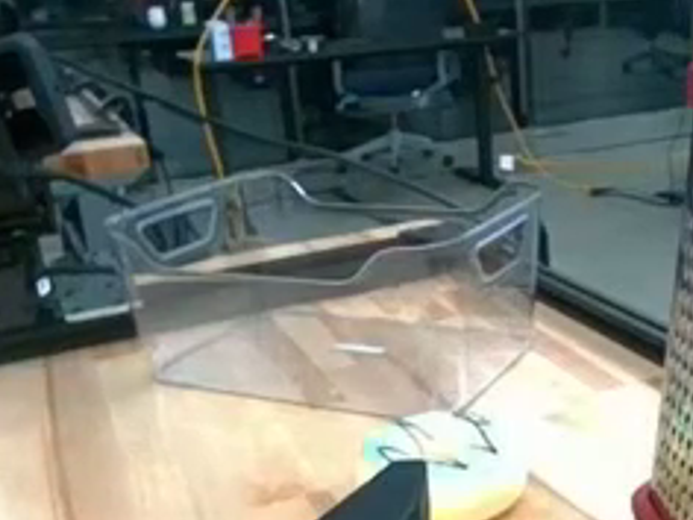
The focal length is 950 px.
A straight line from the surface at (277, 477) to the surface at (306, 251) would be 205mm long.
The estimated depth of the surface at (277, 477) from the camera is 505mm.
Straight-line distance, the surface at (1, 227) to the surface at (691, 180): 512mm.
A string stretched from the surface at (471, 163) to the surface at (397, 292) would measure 4315mm.
